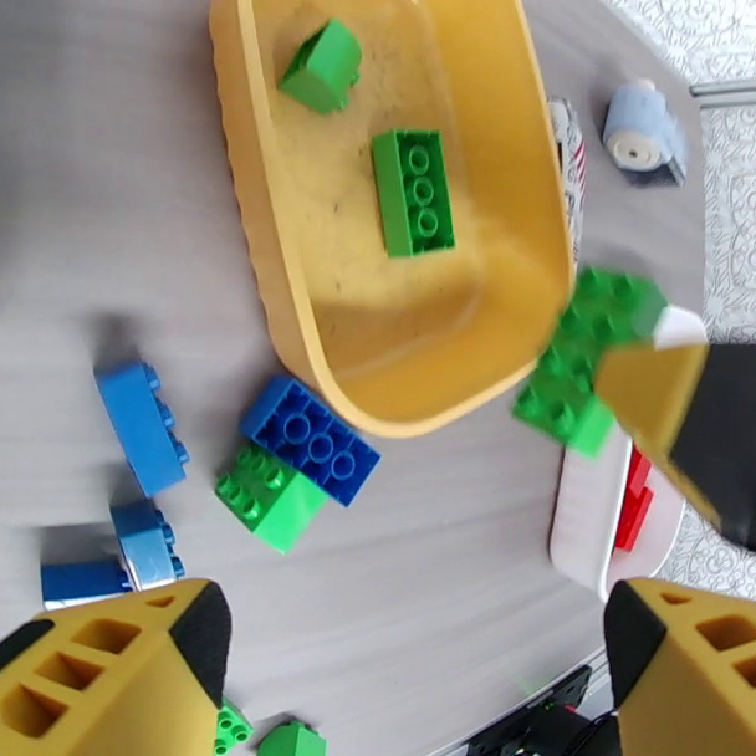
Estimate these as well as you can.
[request] Which piece, left or right, would the green lego near (409, 167) land in if the picture were sliced top to bottom at a point between the green lego near (409, 167) and the green brick near (265, 491)?
Options: left | right
[reply] right
[request] A horizontal scan of the image sees the green lego near (409, 167) before the blue brick near (289, 420). At which edge, left or right, does the scan finish?
Options: left | right
[reply] left
[request] Scanning upward from the bottom edge of the image, which of the green brick near (265, 491) or the green lego near (409, 167) do you hit last?
Options: the green lego | the green brick
[reply] the green lego
